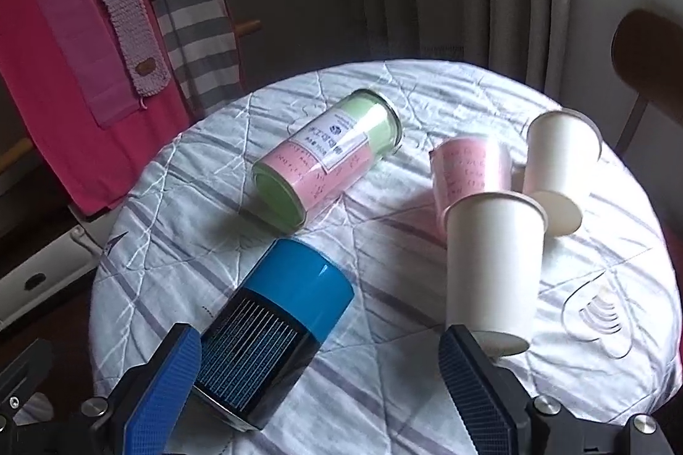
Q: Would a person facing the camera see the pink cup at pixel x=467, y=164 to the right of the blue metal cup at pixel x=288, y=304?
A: No.
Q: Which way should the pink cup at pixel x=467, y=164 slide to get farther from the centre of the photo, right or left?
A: Right.
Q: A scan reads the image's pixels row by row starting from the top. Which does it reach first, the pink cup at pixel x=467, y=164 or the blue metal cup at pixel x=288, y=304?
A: The pink cup.
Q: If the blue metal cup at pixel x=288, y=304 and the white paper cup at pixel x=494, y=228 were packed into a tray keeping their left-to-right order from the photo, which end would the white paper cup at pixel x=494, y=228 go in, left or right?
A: Right.
